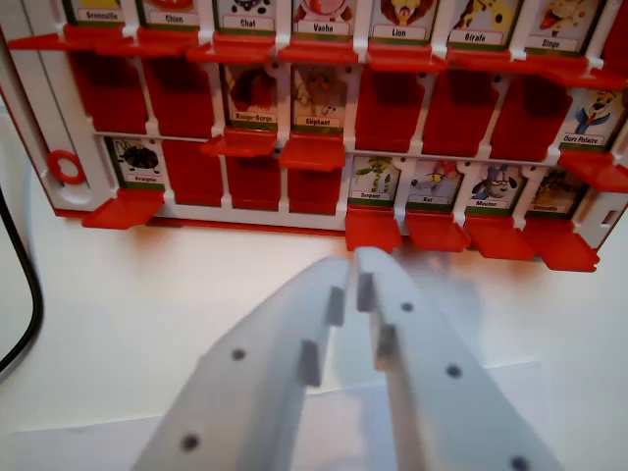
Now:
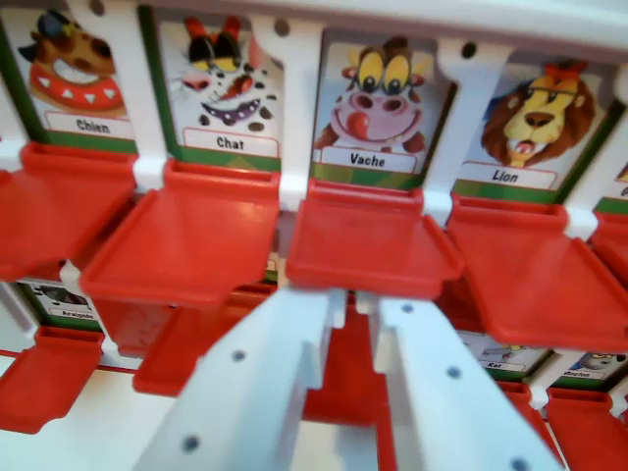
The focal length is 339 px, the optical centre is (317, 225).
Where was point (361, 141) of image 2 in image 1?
[318, 15]
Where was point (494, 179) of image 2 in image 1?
[393, 35]
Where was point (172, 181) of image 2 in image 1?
[217, 41]
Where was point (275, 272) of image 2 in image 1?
[276, 123]
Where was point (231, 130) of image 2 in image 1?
[248, 13]
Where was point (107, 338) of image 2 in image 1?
[167, 188]
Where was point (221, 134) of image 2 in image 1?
[243, 17]
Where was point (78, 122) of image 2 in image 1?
[167, 16]
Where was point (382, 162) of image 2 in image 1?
[331, 28]
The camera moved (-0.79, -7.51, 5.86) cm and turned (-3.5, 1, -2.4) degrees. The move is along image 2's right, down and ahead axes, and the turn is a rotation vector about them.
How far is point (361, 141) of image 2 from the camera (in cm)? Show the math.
Match in image 1: (318, 15)
Lens distortion: small
Corrected for the turn = (318, 15) rotated by (3.5, -1, 2.4) degrees = (322, -15)
Shift in y = -15 - 141 = -156 px
Pixels from centre = -15 - 225 = -240 px
Depth = (focal length * move down - pixels from centre * move ahead) / shift = (339 * (-7.51) - (-240) * 5.86) / (-156) = (-2545.89 - (-1406.4)) / (-156) = -1139.49 / (-156) = 7.3 cm
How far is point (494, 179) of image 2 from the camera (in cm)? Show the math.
Match in image 1: (393, 35)
Lens distortion: small
Corrected for the turn = (393, 35) rotated by (3.5, -1, 2.4) degrees = (398, 11)
Shift in y = 11 - 179 = -168 px
Pixels from centre = 11 - 225 = -214 px
Depth = (focal length * move down - pixels from centre * move ahead) / shift = (339 * (-7.51) - (-214) * 5.86) / (-168) = (-2545.89 - (-1254.04)) / (-168) = -1291.85 / (-168) = 7.7 cm
